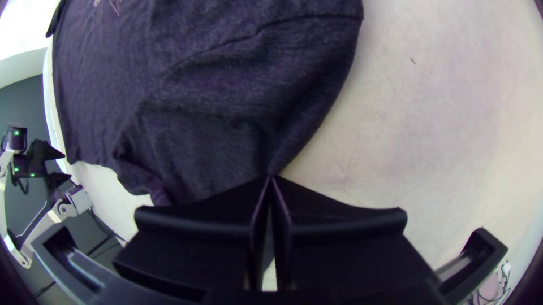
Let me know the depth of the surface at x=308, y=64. 82 mm
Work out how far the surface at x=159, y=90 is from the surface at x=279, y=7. 90 mm
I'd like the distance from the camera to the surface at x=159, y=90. 110 mm
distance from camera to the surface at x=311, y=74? 84 mm
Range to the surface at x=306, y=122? 92 mm
